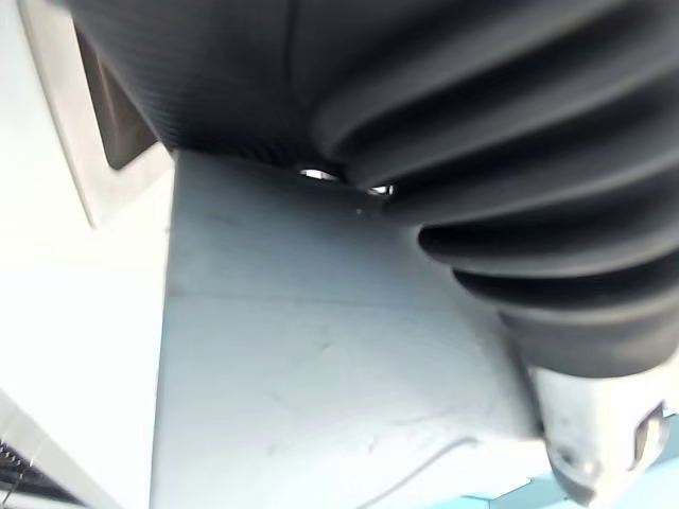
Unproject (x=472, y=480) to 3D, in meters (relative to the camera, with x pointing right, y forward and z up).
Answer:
(0.028, 0.072, -0.049)

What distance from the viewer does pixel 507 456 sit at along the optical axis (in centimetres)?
7.5

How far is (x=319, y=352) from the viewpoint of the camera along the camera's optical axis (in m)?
0.068

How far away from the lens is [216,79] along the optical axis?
61mm

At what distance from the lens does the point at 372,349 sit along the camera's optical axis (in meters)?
0.072

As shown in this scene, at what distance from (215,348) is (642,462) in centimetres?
9.6

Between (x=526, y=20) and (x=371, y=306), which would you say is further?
(x=371, y=306)

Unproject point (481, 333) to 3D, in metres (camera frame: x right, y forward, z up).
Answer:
(0.033, 0.082, -0.018)

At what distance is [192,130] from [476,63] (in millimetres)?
61

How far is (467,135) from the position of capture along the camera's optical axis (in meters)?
0.049

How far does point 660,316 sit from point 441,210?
4.0 centimetres

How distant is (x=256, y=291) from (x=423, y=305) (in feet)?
0.132

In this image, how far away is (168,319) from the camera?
60 mm

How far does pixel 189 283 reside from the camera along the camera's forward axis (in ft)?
0.207

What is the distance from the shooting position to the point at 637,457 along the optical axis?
0.071 meters

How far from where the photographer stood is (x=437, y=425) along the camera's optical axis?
72 mm

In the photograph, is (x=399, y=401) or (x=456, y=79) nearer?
(x=456, y=79)

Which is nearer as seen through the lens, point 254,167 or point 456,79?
point 456,79

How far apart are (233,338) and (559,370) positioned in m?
0.067

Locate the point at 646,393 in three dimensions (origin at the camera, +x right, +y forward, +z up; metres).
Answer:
(0.058, 0.063, -0.025)

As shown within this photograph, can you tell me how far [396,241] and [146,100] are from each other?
0.063 m
